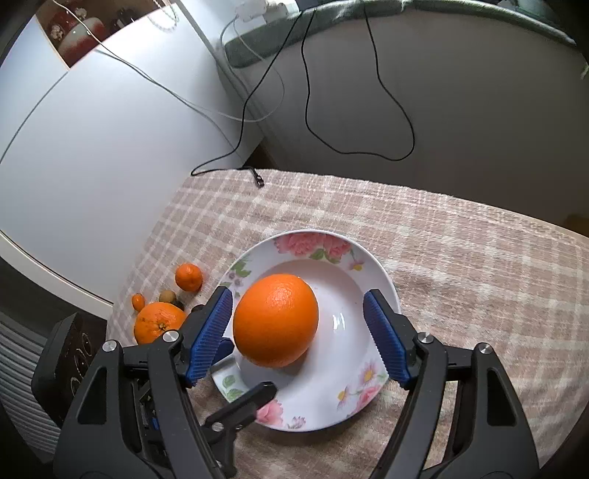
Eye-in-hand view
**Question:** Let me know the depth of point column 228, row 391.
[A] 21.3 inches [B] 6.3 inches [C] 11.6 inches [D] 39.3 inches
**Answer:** B

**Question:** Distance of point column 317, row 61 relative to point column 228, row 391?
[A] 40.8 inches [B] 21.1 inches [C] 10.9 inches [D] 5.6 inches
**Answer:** B

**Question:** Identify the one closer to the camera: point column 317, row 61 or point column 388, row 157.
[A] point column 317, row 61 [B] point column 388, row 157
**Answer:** A

